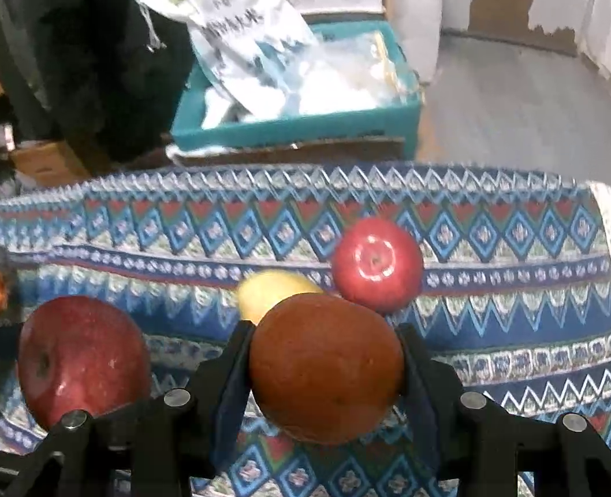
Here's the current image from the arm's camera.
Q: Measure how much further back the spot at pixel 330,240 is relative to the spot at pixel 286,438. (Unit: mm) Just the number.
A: 80
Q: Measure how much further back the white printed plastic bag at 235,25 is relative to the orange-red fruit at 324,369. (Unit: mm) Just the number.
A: 369
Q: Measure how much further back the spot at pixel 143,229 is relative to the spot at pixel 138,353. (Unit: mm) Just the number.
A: 200
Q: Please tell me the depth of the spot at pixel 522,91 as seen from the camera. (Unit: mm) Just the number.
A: 984
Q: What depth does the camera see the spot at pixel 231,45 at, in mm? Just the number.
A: 443
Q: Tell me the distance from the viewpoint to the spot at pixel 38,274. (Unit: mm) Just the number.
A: 329
